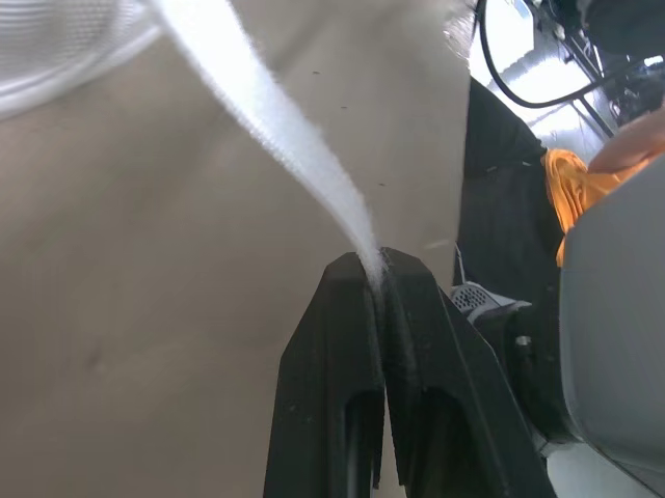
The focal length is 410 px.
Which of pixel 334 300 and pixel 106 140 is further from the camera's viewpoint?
pixel 106 140

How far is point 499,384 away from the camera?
6.0 centimetres

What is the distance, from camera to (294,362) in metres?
0.064

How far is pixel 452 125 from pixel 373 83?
2.09 inches

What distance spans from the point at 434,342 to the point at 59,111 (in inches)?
3.86

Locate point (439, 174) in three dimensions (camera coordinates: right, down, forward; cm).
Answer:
(4.6, -3.2, 17.9)

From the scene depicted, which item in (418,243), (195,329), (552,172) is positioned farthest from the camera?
(552,172)

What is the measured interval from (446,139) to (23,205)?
170mm

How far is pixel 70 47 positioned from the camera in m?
0.097

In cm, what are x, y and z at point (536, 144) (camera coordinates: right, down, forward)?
(41.6, -21.0, 83.0)

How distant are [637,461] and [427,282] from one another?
0.431ft

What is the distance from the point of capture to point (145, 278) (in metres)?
0.091

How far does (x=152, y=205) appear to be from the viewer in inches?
3.89

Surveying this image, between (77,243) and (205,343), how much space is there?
0.035 meters

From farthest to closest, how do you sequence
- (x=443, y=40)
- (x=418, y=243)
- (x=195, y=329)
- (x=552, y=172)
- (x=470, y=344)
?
(x=552, y=172) → (x=443, y=40) → (x=418, y=243) → (x=195, y=329) → (x=470, y=344)

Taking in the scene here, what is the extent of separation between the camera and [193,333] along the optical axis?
0.291ft

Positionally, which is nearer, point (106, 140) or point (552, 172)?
point (106, 140)

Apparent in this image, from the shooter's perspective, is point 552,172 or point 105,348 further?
point 552,172

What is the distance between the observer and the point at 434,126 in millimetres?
196

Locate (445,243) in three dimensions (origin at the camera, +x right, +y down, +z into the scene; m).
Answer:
(0.044, -0.002, 0.160)

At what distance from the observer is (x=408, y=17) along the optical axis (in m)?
0.230

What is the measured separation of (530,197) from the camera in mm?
792

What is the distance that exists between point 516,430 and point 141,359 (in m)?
0.070
